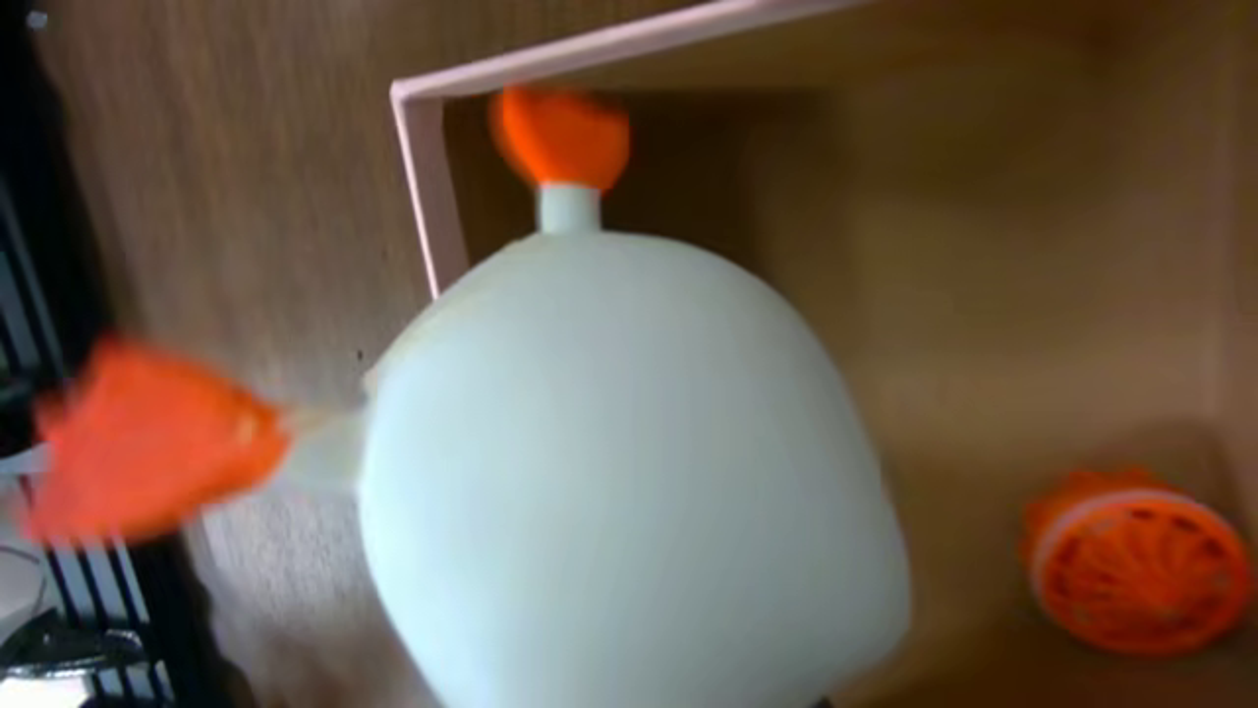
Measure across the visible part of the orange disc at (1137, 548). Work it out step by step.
Actual span ≈ 5.3 cm
Endpoints: (1137, 471), (1137, 655)
Apparent span = 655 - 471 = 184 px
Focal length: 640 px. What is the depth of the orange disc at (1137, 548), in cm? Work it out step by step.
Distance from the camera = focal length * actual span / apparent span = 640 * 5.3 / 184 = 18.4 cm
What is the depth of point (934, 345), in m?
0.202
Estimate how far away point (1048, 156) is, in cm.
18.2
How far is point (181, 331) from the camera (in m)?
0.276
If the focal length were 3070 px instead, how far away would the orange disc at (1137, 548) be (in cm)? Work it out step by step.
Distance from the camera = focal length * actual span / apparent span = 3070 * 5.3 / 184 = 88.4 cm
